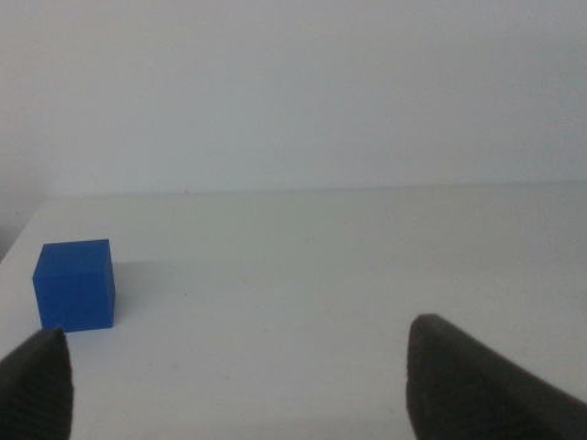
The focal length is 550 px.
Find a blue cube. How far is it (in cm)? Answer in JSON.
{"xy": [72, 275], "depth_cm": 39.6}
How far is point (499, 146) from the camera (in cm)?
63.0
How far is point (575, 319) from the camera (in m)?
0.41
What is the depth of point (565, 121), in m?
0.62
